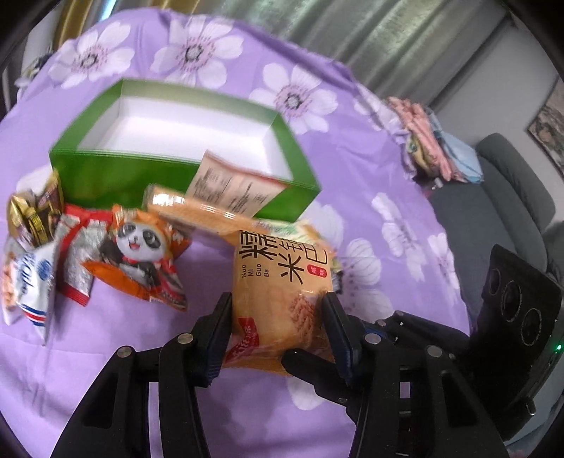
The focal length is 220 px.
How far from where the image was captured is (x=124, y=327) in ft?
0.39

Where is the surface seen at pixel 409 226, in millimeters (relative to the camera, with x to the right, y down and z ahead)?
(363, -42, 533)

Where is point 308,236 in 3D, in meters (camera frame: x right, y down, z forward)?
(0.031, -0.004, 0.238)

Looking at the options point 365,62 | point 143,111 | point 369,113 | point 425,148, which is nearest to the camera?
point 143,111

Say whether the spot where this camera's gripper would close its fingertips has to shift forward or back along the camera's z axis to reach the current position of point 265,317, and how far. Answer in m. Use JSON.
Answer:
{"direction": "back", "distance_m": 0.034}

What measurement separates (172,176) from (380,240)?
1.137 ft

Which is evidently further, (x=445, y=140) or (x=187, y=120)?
(x=445, y=140)

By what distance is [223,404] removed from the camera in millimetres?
120

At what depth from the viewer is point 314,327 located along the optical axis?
4.29 inches

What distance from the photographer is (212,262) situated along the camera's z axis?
7.49 inches

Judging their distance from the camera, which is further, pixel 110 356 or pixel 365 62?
pixel 365 62

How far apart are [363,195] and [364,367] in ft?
1.35

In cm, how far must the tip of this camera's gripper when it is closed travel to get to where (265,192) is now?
8.3

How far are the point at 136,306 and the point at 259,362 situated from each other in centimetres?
10.3

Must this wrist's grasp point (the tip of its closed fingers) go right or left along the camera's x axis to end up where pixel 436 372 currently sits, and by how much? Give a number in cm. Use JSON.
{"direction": "right", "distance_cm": 5.4}

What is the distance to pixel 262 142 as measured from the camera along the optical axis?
13.82 inches

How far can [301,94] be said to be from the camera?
0.48m

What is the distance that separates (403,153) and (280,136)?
1.854 ft

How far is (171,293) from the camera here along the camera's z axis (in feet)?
0.39

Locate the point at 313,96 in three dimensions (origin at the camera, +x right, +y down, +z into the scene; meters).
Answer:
(0.091, -0.391, 0.489)

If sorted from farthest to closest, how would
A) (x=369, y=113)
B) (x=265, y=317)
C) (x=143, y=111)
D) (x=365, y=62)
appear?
(x=365, y=62) → (x=369, y=113) → (x=143, y=111) → (x=265, y=317)

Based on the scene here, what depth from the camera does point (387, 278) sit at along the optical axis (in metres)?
0.31

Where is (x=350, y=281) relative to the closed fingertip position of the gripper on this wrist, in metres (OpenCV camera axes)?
(0.090, 0.017, 0.131)

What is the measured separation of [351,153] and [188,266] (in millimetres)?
529

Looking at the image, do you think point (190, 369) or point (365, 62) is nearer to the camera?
point (190, 369)

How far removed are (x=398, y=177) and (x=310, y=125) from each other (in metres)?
0.38

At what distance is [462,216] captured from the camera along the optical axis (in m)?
0.58
